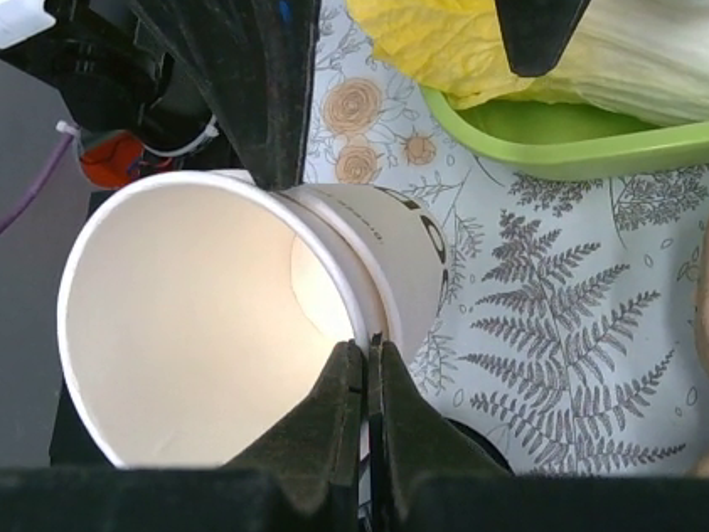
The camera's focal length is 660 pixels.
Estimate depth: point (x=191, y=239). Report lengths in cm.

18.3cm.

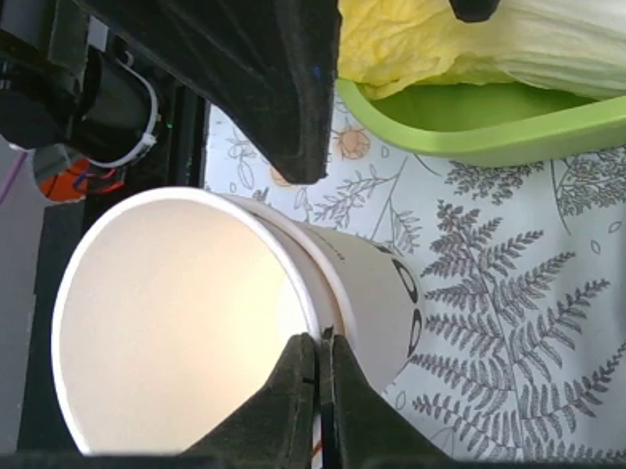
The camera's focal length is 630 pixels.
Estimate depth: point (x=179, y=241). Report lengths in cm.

18.8cm.

